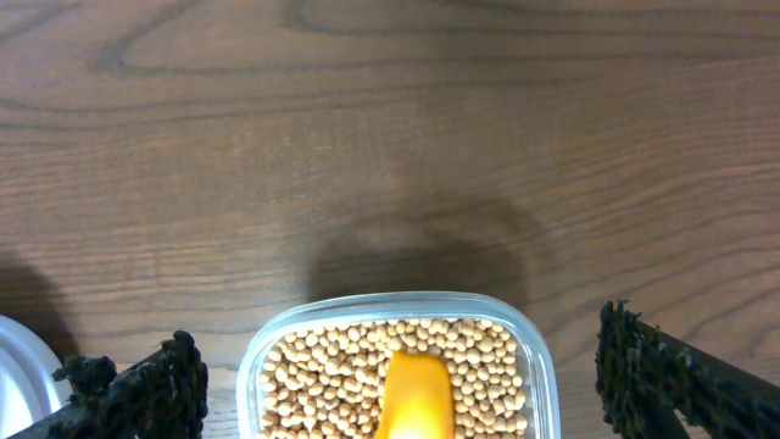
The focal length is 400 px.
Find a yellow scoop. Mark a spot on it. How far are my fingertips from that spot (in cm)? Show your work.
Where the fingertips would meet: pixel (385, 362), depth: about 9.5 cm
Yellow scoop: pixel (418, 395), depth: about 19.2 cm
Forward = object depth - fingertip depth = 19.2 - 9.5 = 9.7 cm
Right of the fingertips: about 1.6 cm
Down from the fingertips: about 5.2 cm
Total distance = sqrt(forward^2 + right^2 + down^2) = sqrt(9.7^2 + 1.6^2 + 5.2^2) = 11.1 cm
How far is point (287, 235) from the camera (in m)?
0.271
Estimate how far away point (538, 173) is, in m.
0.260
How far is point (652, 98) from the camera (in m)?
0.254
